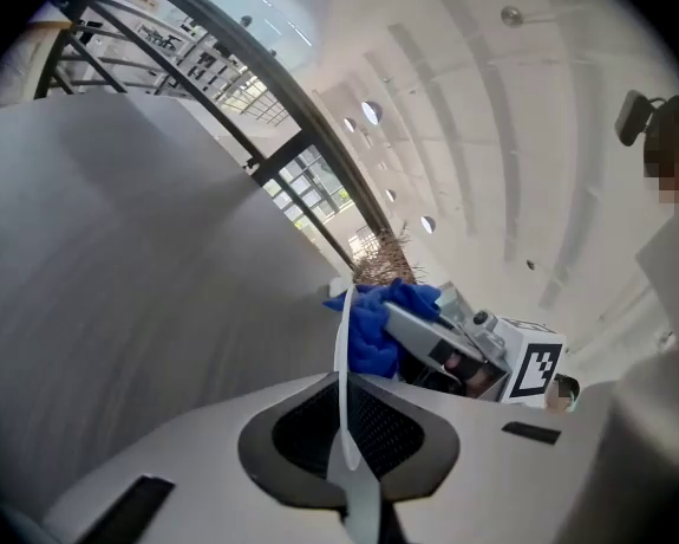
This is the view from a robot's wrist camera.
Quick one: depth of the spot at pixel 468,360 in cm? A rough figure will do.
approximately 13 centimeters
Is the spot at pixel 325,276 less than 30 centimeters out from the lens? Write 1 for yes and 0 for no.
0
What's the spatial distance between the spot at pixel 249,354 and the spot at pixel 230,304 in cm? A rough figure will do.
approximately 7 centimeters
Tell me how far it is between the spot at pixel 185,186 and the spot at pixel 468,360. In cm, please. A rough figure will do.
approximately 45 centimeters
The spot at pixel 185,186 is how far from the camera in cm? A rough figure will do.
approximately 24 centimeters
